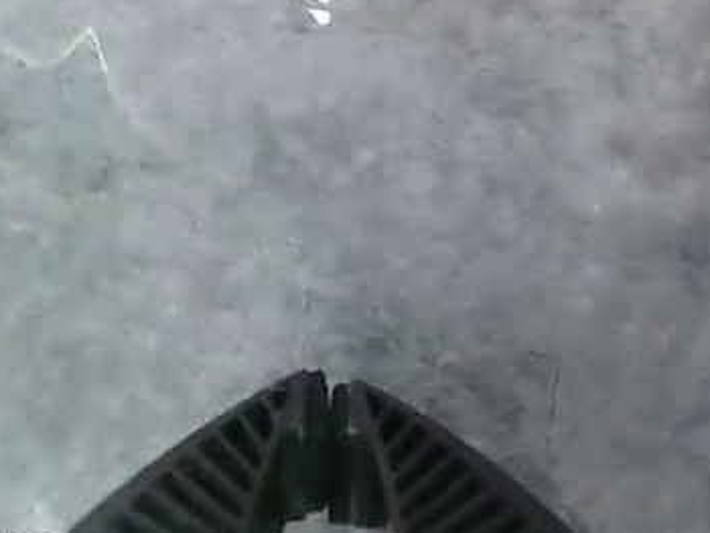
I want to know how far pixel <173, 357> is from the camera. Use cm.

Looks like 14.3 centimeters.

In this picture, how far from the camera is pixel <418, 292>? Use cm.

About 14.2 centimeters from the camera.

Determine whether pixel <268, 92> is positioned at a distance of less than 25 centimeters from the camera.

yes

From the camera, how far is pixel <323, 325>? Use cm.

Roughly 14.2 centimeters from the viewpoint.

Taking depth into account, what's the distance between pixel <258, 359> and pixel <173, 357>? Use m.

Just about 0.013 meters.

